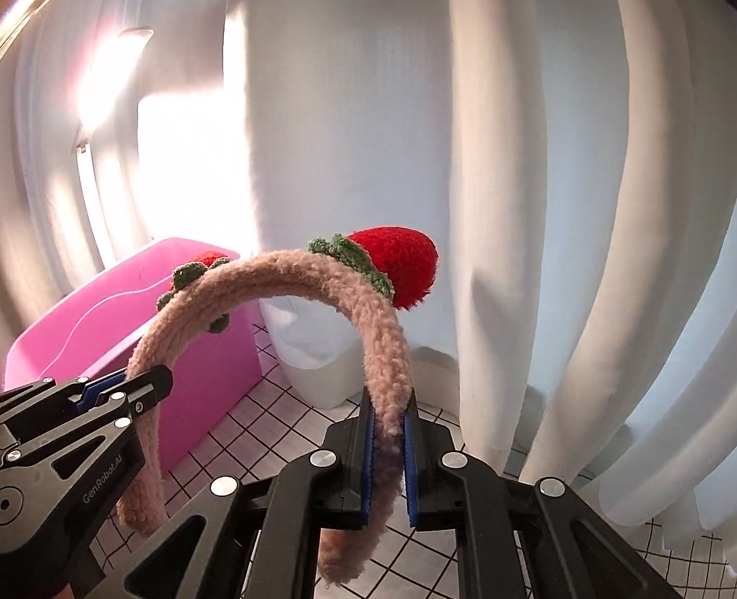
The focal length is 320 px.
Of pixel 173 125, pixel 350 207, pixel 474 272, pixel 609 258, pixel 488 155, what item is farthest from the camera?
pixel 173 125

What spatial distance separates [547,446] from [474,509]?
0.560 feet

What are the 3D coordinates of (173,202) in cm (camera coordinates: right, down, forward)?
(-29.5, -15.1, 39.5)

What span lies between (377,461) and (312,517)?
4.0 centimetres

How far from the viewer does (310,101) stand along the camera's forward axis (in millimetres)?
223

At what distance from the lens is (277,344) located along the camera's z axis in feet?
1.151

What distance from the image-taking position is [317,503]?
0.065 meters

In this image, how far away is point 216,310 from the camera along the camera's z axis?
0.161 meters

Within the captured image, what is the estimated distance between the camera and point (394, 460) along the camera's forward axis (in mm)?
97

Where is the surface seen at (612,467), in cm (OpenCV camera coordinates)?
(21.4, 14.4, 18.4)

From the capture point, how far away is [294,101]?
214 mm

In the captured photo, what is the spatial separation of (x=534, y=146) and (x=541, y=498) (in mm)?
153

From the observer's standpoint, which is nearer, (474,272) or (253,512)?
(253,512)

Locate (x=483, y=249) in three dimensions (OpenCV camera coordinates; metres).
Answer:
(0.074, -0.034, 0.193)

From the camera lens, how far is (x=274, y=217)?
257 millimetres

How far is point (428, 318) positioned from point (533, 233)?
0.180 metres

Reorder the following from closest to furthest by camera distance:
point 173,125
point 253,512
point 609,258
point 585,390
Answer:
point 253,512 → point 609,258 → point 585,390 → point 173,125

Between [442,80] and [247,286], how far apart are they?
0.684 feet

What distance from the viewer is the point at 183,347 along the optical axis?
0.510 feet

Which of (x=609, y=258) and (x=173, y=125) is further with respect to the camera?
(x=173, y=125)

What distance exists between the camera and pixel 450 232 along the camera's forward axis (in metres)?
0.257

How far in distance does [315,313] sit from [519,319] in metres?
0.204
